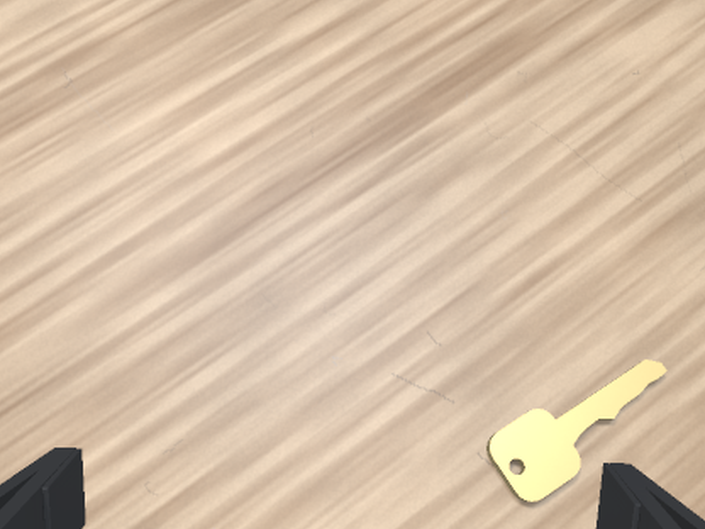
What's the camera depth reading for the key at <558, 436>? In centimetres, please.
18.8
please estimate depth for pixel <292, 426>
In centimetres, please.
18.8
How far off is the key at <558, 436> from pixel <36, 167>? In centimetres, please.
15.3
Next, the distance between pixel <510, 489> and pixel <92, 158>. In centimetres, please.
13.9
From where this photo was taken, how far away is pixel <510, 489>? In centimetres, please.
18.5
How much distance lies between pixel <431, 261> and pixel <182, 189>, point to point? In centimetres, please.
7.0
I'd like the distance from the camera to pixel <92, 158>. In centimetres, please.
20.8
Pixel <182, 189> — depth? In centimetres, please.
20.7
